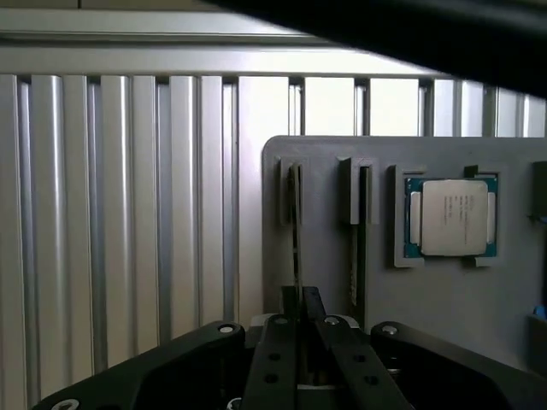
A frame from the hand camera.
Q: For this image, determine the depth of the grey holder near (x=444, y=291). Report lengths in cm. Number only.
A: 20.1
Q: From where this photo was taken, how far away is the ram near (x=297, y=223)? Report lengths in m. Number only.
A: 0.170
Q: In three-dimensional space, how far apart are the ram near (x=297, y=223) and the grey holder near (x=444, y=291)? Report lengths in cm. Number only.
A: 10.4
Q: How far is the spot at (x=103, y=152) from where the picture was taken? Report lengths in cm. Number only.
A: 19.9
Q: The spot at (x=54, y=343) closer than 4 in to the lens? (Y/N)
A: N.
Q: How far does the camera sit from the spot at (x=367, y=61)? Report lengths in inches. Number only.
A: 8.0
